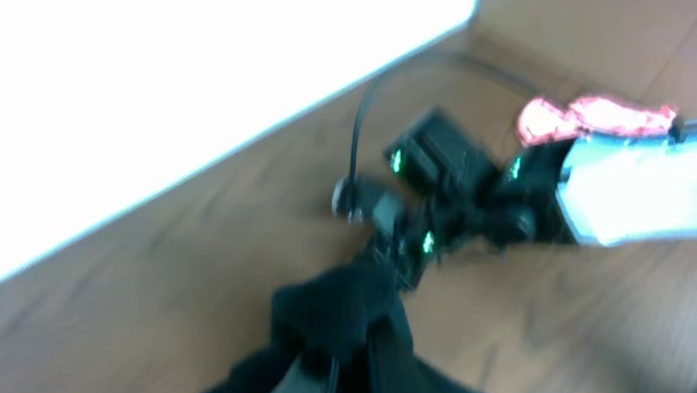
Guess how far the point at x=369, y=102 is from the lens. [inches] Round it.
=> 30
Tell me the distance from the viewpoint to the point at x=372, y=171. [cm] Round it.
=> 66
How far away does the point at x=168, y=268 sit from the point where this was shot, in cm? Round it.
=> 55
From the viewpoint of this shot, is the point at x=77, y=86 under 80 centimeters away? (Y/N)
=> Y
